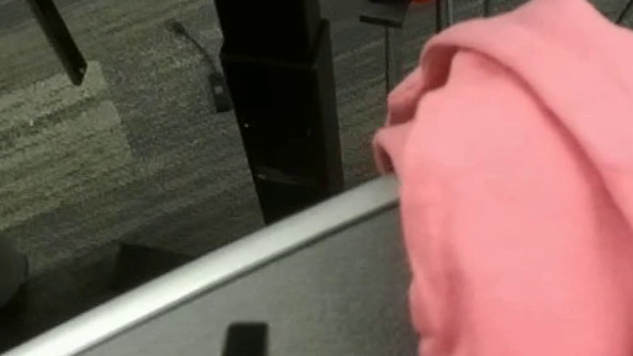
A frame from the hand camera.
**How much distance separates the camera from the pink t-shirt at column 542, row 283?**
~147mm.

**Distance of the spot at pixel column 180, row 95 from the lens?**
~1520mm.

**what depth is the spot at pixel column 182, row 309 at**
~187mm.

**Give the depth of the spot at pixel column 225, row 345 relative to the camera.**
~146mm.

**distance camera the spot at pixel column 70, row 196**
~1445mm.

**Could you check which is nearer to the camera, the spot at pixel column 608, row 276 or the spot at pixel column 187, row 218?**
The spot at pixel column 608, row 276.

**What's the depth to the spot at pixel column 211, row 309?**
~187mm.

